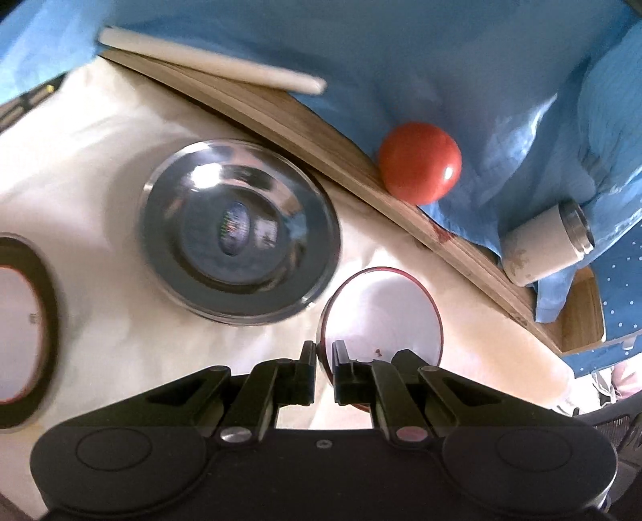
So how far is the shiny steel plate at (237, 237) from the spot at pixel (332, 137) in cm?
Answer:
About 11.6 cm
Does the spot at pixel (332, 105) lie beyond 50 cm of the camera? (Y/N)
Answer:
N
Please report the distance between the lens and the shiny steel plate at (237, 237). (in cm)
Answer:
About 22.9 cm
